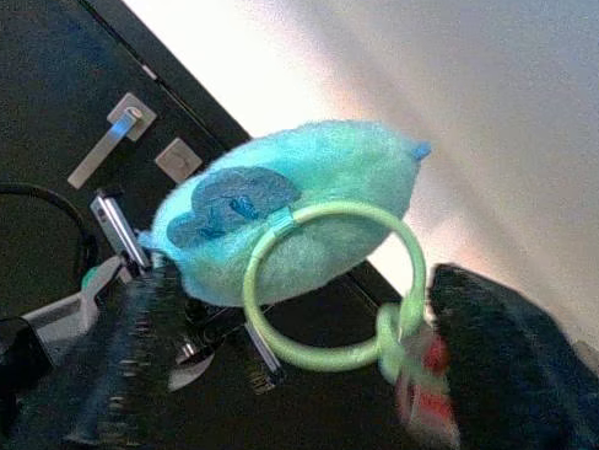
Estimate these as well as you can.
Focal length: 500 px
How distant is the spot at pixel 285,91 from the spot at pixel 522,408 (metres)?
0.747 m.

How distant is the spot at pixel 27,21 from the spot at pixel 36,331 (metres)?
0.692 m.

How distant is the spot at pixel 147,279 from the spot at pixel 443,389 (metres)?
0.070 m.

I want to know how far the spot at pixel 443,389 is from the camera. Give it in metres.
0.115 m.

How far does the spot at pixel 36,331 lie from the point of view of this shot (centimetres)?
18.3 cm.

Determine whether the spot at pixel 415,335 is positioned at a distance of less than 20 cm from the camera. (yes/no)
Yes.

